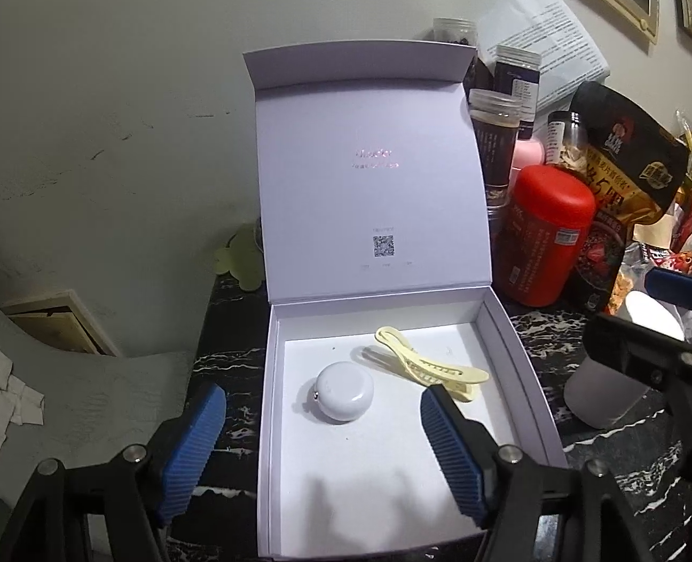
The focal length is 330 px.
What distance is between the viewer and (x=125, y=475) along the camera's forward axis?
55 mm

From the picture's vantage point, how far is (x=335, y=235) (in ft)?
0.988

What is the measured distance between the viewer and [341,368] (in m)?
0.269

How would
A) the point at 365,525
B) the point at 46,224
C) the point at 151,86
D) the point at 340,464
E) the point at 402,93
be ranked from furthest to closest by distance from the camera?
the point at 46,224 → the point at 151,86 → the point at 402,93 → the point at 340,464 → the point at 365,525

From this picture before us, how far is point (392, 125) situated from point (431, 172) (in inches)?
2.39

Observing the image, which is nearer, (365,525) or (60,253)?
(365,525)

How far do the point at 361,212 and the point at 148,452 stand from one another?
26.7 cm

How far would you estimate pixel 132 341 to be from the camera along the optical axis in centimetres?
68.8

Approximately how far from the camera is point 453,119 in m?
0.300

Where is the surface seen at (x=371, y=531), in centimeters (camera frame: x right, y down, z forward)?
(2.3, 19.0, 19.7)

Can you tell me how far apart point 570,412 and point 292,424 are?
27.8 cm

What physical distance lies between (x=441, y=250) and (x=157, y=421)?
605 millimetres

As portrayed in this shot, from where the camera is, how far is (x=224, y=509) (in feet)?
0.683

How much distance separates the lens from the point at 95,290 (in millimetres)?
570

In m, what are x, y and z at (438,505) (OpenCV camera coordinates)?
(0.077, 0.176, 0.209)

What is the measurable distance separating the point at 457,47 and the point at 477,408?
344 mm

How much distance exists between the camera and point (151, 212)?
18.87 inches

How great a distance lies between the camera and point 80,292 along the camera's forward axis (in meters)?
0.568

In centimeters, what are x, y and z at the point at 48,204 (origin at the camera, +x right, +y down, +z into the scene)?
(-56.1, -15.9, 42.1)

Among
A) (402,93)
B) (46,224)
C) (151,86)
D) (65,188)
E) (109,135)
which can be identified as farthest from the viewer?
(46,224)

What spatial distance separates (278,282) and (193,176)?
0.922ft

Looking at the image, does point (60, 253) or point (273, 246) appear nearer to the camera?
point (273, 246)

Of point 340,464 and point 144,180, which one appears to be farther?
point 144,180
